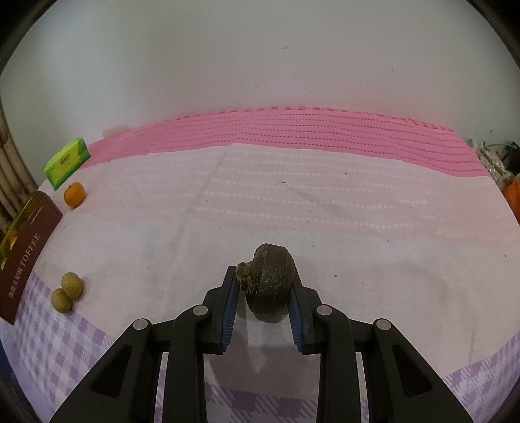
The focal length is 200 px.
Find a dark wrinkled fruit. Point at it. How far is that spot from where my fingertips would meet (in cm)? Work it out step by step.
Where the fingertips would meet: at (262, 276), depth ≈ 12.9 cm
Dark wrinkled fruit: at (266, 278), depth ≈ 9.5 cm
Forward = object depth - fingertip depth = 9.5 - 12.9 = -3.4 cm
Right of the fingertips ≈ 0.1 cm
Down from the fingertips ≈ -0.8 cm
Total distance = sqrt(forward^2 + right^2 + down^2) = sqrt((-3.4)^2 + 0.1^2 + (-0.8)^2) = 3.5 cm
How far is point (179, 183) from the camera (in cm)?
20.6
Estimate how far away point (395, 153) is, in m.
0.217
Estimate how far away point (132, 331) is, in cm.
5.9
